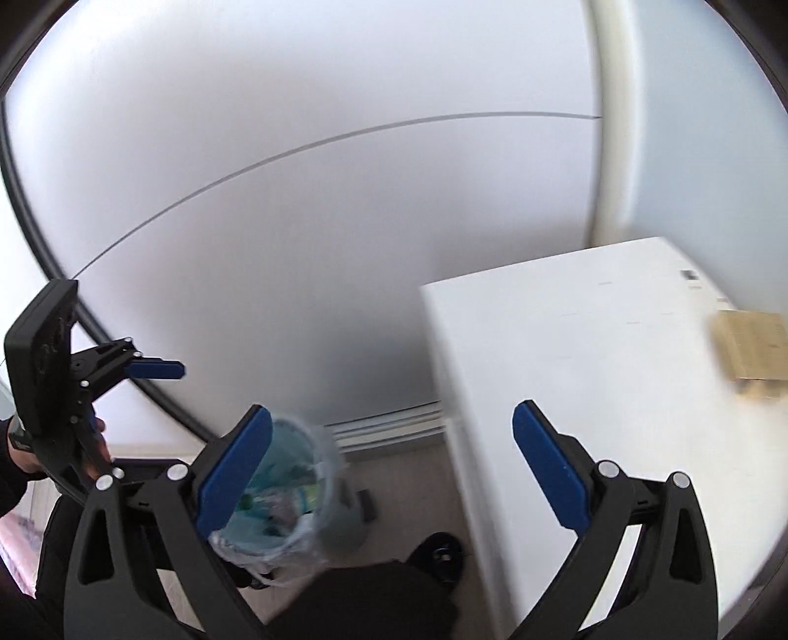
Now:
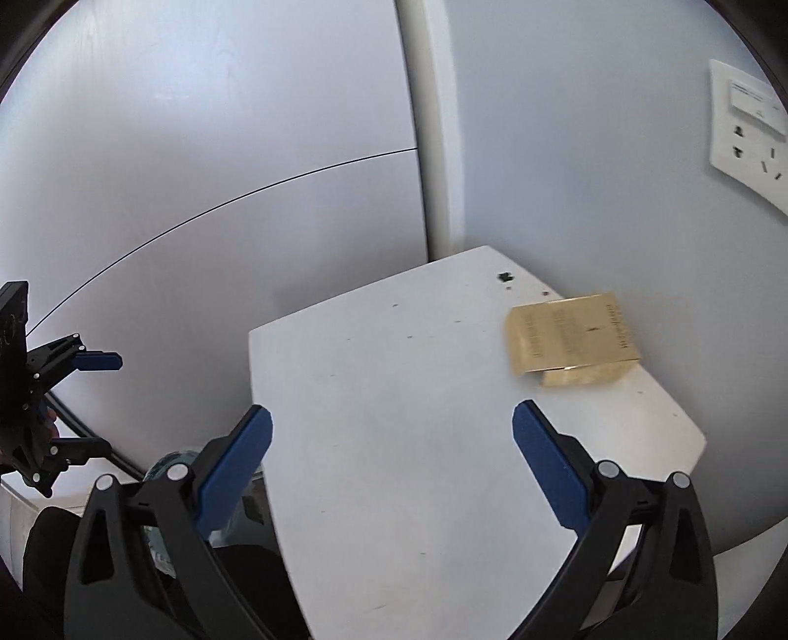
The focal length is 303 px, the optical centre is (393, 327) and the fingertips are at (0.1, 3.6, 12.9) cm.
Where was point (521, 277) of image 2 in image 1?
[703, 279]
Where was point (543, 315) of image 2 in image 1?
[743, 324]
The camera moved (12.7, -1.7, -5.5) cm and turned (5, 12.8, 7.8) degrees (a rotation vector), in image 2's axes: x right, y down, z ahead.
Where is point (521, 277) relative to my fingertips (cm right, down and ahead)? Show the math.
Same point in image 1: (703, 279)
Lens distortion: too large to triangulate
Estimated depth ≈ 32.2 cm
Right of the camera ≈ 14.7 cm
Down from the camera ≈ -5.6 cm
Offset = (right, down, depth) − fingertips = (14.7, -5.6, 32.2) − (0.1, 3.6, 12.9) = (14.6, -9.2, 19.3) cm
Between the fingers? no
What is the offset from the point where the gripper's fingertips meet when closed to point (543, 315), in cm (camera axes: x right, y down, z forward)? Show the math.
Same point in image 1: (743, 324)
Lens distortion: too large to triangulate
Estimated depth ≈ 23.0 cm
Right of the camera ≈ 12.5 cm
Down from the camera ≈ -0.9 cm
Offset = (right, down, depth) − fingertips = (12.5, -0.9, 23.0) − (0.1, 3.6, 12.9) = (12.4, -4.5, 10.1) cm
Between the fingers? no
